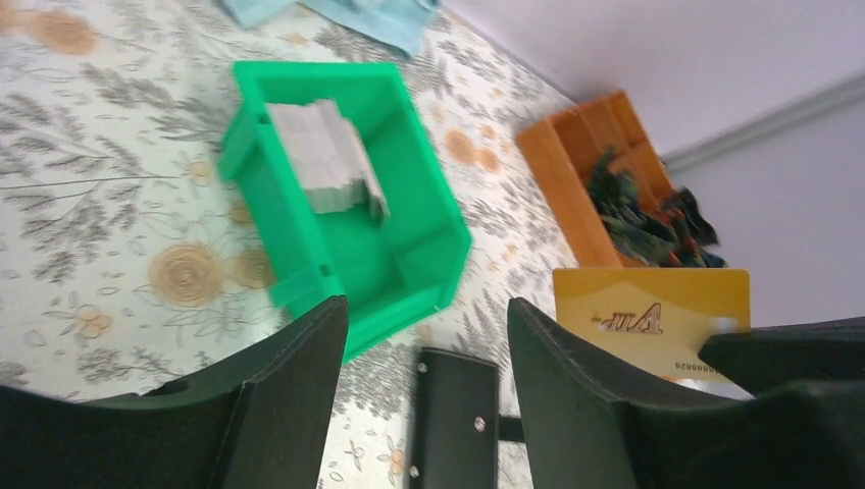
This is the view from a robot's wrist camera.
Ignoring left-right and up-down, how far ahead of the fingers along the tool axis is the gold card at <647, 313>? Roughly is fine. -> About 3 centimeters.
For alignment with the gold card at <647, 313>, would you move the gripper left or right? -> Right.
